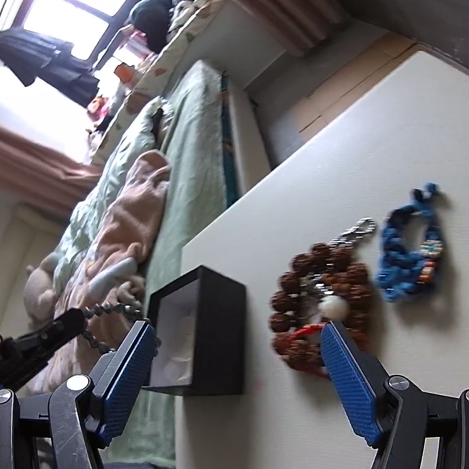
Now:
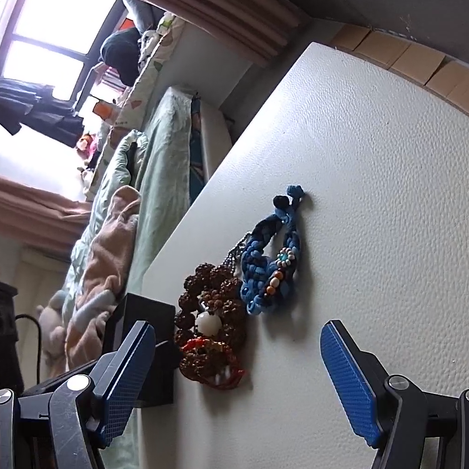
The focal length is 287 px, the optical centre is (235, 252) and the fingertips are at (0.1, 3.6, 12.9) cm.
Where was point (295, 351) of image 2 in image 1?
[439, 339]
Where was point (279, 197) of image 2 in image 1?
[416, 190]
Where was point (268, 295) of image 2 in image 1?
[423, 283]
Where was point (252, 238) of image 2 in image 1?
[386, 225]
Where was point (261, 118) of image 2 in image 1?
[364, 111]
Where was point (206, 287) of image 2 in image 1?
[327, 268]
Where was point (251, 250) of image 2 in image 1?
[391, 237]
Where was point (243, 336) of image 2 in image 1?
[369, 323]
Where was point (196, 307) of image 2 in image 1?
[302, 289]
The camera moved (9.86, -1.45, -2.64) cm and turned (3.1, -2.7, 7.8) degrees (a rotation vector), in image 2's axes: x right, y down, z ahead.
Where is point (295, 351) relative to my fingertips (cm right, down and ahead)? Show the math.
In image 1: (439, 339)
Lens distortion: too large to triangulate
Estimated depth ≈ 15.0 cm
Right of the camera ≈ 3.3 cm
Down from the camera ≈ 5.5 cm
Offset = (right, down, depth) - fingertips = (3.3, 5.5, 15.0) - (0.1, 3.6, 12.9) = (3.2, 1.9, 2.1) cm
Between the fingers? no
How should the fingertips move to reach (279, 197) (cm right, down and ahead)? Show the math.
In image 1: (416, 190)
Lens distortion: too large to triangulate
Estimated depth ≈ 19.1 cm
Right of the camera = (x - centre x) * depth / focal length = (279 - 235) * 19.1 / 287 = 2.9 cm
Down from the camera = (y - centre y) * depth / focal length = (197 - 252) * 19.1 / 287 = -3.7 cm
Offset = (right, down, depth) - fingertips = (2.9, -3.7, 19.1) - (0.1, 3.6, 12.9) = (2.8, -7.3, 6.2) cm
Between the fingers? no
